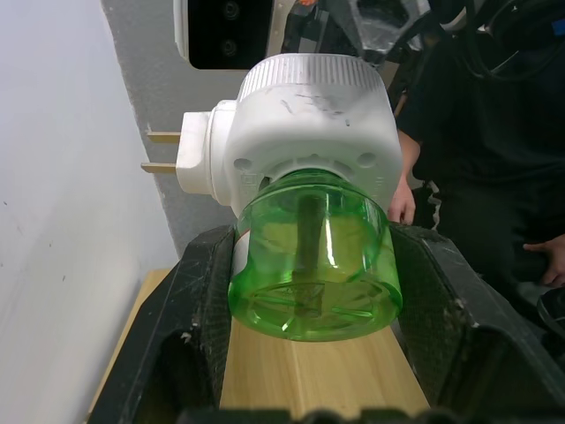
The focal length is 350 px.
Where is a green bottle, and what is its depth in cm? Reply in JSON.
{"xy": [314, 277], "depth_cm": 6.9}
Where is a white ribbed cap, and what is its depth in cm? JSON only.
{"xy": [293, 68], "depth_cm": 10.0}
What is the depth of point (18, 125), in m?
0.296
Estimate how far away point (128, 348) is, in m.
0.058
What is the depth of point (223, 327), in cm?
7.5
